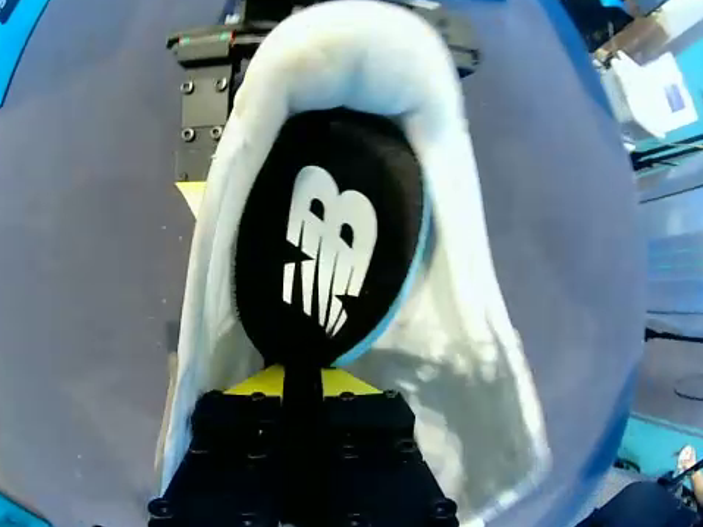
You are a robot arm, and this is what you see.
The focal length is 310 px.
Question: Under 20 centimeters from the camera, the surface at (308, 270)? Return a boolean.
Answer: true

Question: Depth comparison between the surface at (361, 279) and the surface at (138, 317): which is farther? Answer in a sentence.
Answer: The farther one is the surface at (138, 317).

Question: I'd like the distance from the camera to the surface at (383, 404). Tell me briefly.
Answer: About 8.6 centimeters from the camera.

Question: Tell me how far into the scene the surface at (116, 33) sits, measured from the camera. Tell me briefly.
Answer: Around 13.6 centimeters.

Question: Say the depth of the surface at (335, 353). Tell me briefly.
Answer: Depth: 11.2 centimeters.

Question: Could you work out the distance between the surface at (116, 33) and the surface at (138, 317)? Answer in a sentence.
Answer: My estimate is 21.8 centimeters.

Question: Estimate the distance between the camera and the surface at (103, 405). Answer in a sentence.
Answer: The depth is 13.2 centimeters.

